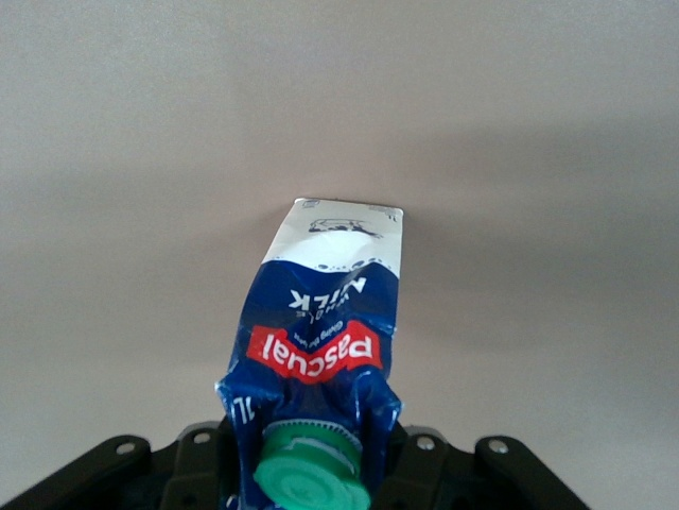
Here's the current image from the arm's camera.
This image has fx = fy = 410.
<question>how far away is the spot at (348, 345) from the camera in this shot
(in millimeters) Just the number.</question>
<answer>136</answer>
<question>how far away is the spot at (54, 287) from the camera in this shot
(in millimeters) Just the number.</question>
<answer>324</answer>
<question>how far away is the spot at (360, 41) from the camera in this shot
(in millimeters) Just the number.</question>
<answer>244</answer>
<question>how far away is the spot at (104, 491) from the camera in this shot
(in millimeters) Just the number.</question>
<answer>96</answer>
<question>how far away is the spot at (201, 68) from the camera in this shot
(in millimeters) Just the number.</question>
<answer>254</answer>
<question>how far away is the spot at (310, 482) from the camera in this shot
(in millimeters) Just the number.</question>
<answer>114</answer>
